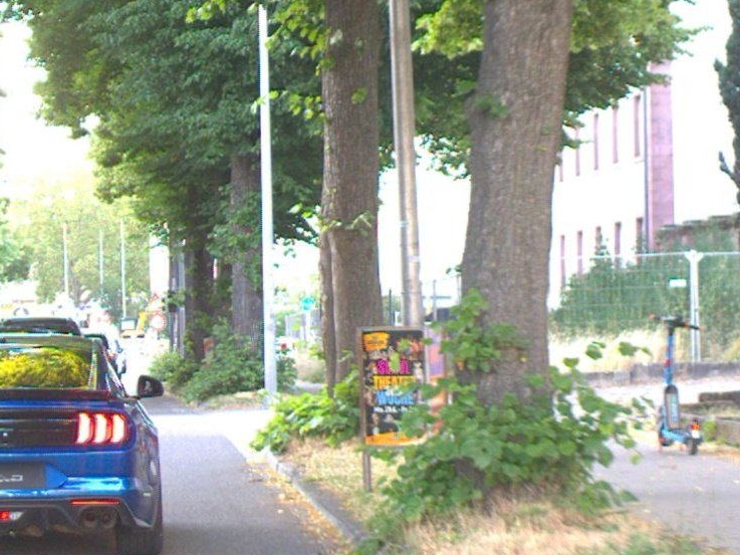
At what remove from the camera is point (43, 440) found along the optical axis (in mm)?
19277

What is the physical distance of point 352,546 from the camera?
2226cm

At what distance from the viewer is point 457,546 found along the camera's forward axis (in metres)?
19.2

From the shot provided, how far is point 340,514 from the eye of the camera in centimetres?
2574

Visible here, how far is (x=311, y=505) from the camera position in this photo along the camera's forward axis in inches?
1044

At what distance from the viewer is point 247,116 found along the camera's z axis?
180ft

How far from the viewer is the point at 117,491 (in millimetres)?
19306

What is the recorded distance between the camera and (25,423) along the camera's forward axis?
19305 mm

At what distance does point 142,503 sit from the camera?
1934 centimetres
